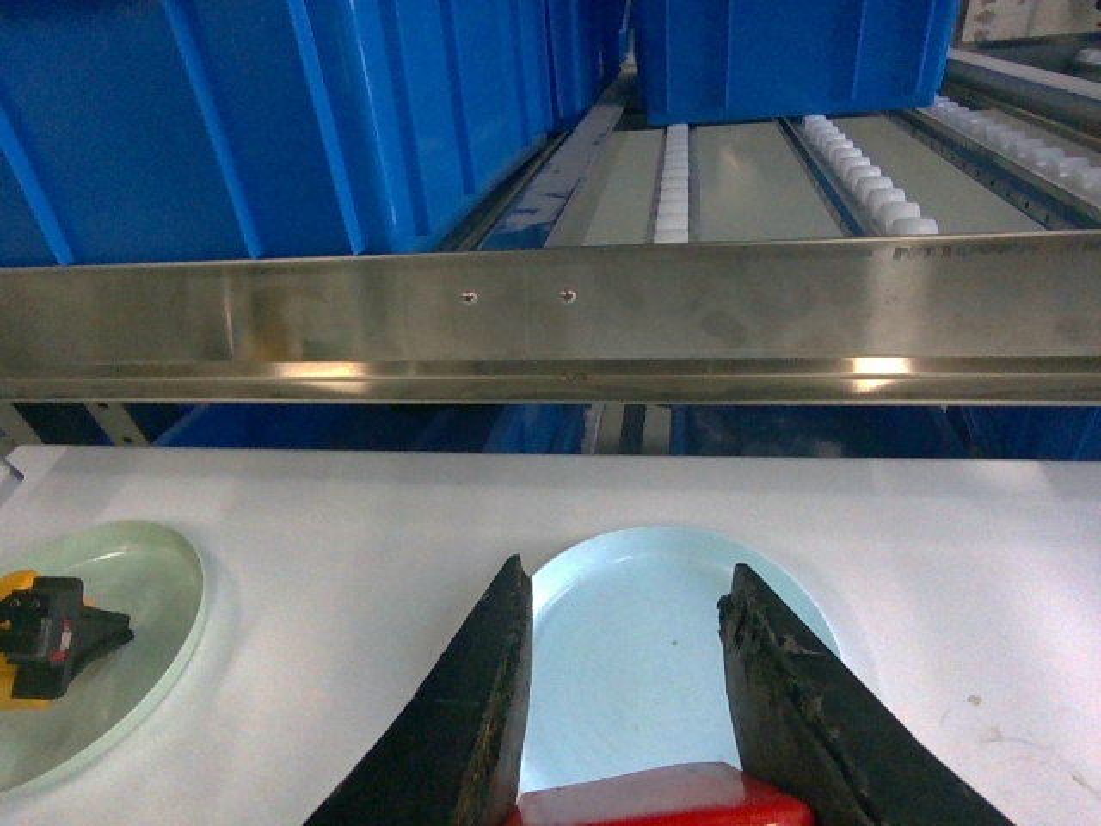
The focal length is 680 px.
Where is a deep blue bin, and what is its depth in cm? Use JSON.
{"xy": [719, 61], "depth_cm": 73.8}
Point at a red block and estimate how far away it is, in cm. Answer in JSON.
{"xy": [694, 782], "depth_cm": 8.2}
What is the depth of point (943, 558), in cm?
40.3
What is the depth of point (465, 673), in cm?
7.4
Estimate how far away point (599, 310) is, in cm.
37.8
